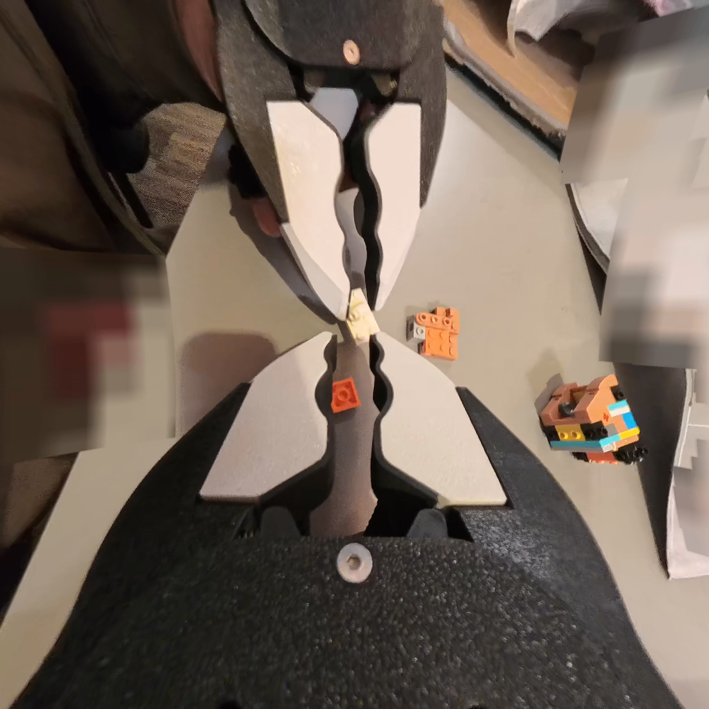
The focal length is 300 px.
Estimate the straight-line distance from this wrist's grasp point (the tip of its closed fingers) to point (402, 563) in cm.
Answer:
10.4

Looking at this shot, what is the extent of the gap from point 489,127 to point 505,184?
66 millimetres

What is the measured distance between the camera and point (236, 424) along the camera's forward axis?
0.263ft

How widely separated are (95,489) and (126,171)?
0.968ft

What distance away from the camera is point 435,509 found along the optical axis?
62 mm

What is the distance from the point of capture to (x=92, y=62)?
174mm

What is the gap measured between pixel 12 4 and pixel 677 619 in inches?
18.27

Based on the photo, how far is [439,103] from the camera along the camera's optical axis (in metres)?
0.13

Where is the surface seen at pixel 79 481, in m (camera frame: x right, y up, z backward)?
(-0.119, -0.055, -0.129)

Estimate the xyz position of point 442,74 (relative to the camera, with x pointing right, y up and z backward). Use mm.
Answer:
(38, 122, -129)

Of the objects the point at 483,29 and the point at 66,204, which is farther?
the point at 483,29

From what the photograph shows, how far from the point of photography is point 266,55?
10.4 centimetres

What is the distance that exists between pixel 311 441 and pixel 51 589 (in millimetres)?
135

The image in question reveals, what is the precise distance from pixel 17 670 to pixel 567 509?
19.2 centimetres

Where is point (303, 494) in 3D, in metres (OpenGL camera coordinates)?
(-0.012, -0.033, -0.070)

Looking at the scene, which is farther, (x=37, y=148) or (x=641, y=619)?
(x=641, y=619)

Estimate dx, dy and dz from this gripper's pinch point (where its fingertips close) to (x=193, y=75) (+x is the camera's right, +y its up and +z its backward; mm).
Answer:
(-89, 146, -20)

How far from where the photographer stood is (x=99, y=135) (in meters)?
0.23

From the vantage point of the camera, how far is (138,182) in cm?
100.9

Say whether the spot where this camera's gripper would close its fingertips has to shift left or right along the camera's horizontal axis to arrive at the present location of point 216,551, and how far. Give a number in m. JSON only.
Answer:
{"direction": "left", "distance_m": 0.023}

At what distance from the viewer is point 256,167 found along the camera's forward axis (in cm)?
11.5

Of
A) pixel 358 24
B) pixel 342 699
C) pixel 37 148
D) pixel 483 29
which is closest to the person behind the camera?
pixel 342 699

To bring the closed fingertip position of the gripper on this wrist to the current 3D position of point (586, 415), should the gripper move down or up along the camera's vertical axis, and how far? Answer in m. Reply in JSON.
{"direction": "down", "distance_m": 0.043}

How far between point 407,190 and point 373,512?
0.16 metres

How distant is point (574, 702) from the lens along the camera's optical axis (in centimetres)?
3.8

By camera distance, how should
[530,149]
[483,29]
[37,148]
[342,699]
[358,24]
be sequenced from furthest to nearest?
[483,29] → [530,149] → [37,148] → [358,24] → [342,699]
